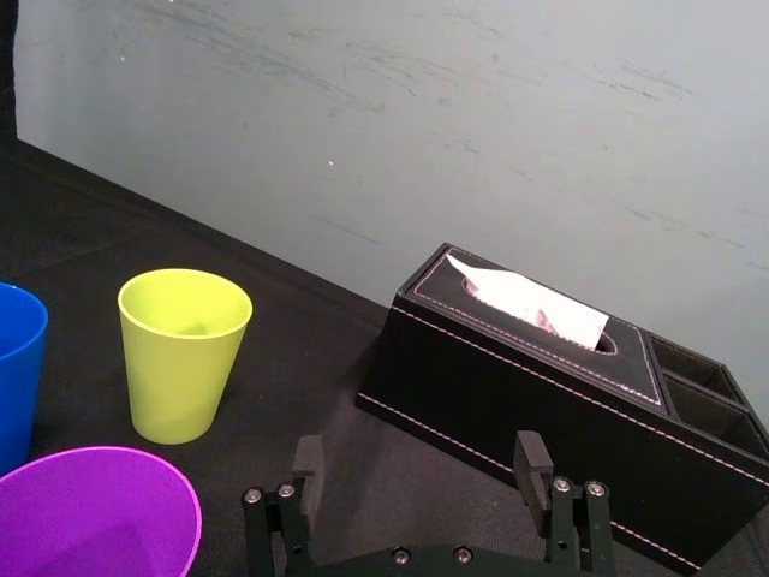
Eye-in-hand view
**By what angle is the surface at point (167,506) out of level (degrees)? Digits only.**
82

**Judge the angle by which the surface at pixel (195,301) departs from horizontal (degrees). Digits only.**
81

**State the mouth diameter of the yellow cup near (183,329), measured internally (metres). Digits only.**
0.060

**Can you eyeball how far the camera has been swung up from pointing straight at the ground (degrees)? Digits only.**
63

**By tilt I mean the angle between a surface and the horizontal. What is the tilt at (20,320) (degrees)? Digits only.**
82

